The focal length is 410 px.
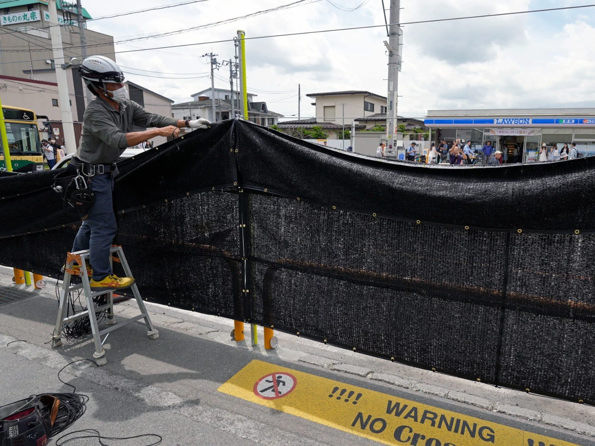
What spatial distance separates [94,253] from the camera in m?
3.54

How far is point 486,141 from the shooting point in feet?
85.7

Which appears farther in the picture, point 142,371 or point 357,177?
point 142,371

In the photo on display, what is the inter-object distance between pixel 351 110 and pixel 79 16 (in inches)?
1288

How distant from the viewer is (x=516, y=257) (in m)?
2.39

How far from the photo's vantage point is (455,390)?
9.88 ft

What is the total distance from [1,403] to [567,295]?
3666 millimetres

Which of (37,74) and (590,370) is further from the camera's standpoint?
(37,74)

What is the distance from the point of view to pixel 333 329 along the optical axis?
9.93 feet

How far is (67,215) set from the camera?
14.5 feet

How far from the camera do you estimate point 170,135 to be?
3436mm

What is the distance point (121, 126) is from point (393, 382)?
312cm

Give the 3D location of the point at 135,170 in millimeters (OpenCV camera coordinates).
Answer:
(-1444, -470, 3699)

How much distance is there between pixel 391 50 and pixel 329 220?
15.0 m

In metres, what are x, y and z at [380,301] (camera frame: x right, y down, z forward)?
(0.56, 0.53, 2.81)

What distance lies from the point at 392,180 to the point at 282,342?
1976mm

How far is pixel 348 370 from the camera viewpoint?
331 centimetres

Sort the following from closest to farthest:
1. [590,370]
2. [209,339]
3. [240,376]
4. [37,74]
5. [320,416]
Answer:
[590,370], [320,416], [240,376], [209,339], [37,74]

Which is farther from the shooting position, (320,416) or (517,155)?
(517,155)

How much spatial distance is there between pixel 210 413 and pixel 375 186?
73.4 inches

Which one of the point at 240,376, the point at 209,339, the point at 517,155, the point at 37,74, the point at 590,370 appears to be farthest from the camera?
the point at 37,74

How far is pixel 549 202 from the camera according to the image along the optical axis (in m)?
2.23

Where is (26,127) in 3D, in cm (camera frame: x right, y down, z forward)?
(-1090, -386, 1670)
